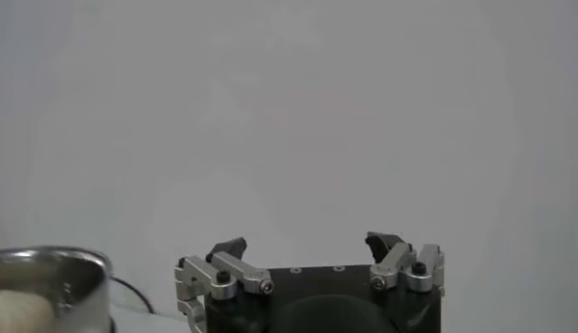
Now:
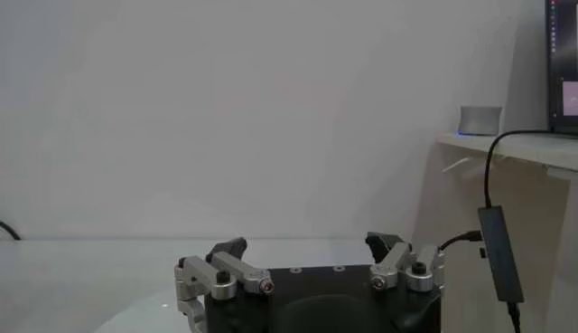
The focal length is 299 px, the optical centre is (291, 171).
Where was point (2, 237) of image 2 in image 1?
[140, 308]
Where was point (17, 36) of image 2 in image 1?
[171, 129]
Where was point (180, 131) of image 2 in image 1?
[309, 223]
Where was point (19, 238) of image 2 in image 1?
[153, 311]
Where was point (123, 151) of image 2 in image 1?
[250, 239]
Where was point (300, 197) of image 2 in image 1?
[452, 314]
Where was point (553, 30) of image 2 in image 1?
out of view
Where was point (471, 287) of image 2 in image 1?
out of view
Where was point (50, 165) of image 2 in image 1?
[183, 246]
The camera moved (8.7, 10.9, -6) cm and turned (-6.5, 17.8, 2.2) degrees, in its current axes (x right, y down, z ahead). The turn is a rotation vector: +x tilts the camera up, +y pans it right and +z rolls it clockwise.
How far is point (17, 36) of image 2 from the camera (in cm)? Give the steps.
Match in image 1: (171, 129)
Lens distortion: small
Corrected for the turn = (171, 129) rotated by (6.5, -17.8, -2.2) degrees = (35, 89)
Parallax in y = 89 - 36 = 53 px
Pixels from centre = 89 - 171 = -82 px
Depth = (focal length * move down - pixels from centre * move ahead) / parallax = (299 * 10.9 - (-82) * (-6)) / 53 = (3259.1 - 492) / 53 = 2767.1 / 53 = 52.2 cm
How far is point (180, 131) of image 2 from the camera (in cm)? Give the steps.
Match in image 1: (309, 223)
Lens distortion: small
Corrected for the turn = (309, 223) rotated by (6.5, -17.8, -2.2) degrees = (216, 190)
Parallax in y = 190 - 131 = 59 px
Pixels from centre = 190 - 171 = 19 px
Depth = (focal length * move down - pixels from centre * move ahead) / parallax = (299 * 10.9 - 19 * (-6)) / 59 = (3259.1 - (-114)) / 59 = 3373.1 / 59 = 57.2 cm
